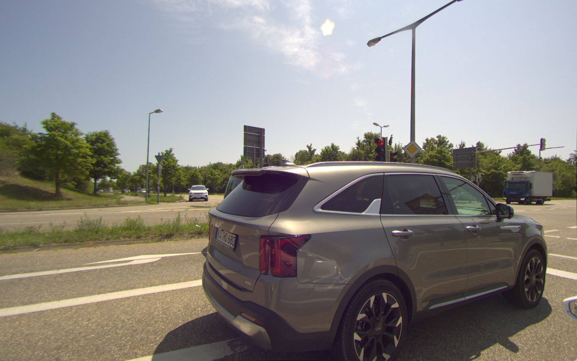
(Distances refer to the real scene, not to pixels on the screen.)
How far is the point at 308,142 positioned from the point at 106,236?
64350mm

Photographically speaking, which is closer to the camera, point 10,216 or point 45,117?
point 10,216

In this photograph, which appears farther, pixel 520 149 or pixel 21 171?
pixel 520 149

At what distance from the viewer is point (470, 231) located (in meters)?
2.98

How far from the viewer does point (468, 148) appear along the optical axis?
35590 millimetres

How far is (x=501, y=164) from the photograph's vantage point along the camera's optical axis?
54674mm

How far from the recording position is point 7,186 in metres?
23.9

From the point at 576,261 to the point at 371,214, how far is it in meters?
6.45

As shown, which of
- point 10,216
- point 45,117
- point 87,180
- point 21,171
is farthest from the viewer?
point 87,180

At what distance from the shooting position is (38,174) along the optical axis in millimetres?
30801

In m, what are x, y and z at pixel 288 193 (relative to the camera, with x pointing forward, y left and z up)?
(2.24, 0.02, -0.08)

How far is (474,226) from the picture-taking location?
304cm

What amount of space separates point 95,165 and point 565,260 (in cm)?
3879

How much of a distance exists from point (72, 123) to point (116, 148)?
9996 mm

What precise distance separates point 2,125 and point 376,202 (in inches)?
1639

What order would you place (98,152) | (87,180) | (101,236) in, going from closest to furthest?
(101,236) → (98,152) → (87,180)

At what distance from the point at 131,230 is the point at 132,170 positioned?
58.5m

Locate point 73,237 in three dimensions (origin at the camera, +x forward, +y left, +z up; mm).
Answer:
(6745, 4947, -1190)

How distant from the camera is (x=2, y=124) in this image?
31069mm

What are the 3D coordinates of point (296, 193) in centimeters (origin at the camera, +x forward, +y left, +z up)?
(225, -4, -8)

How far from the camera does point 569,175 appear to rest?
6795 centimetres

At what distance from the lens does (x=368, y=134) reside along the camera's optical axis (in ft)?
214

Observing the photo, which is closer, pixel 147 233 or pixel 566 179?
pixel 147 233
